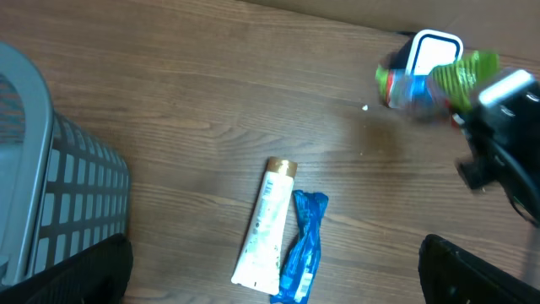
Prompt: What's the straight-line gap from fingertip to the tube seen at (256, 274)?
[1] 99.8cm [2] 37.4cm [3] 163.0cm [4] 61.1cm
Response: [2] 37.4cm

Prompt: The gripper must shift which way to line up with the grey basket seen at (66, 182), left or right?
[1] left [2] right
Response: [1] left

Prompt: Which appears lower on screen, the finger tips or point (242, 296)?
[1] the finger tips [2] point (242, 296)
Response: [2] point (242, 296)

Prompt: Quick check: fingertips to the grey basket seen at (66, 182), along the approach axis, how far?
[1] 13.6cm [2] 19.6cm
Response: [1] 13.6cm

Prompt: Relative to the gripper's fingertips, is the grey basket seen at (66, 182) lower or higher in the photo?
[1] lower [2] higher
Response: [2] higher

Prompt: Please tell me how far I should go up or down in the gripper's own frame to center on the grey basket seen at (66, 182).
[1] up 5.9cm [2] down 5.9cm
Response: [2] down 5.9cm

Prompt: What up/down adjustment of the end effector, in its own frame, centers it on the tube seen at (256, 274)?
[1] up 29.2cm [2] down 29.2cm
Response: [2] down 29.2cm

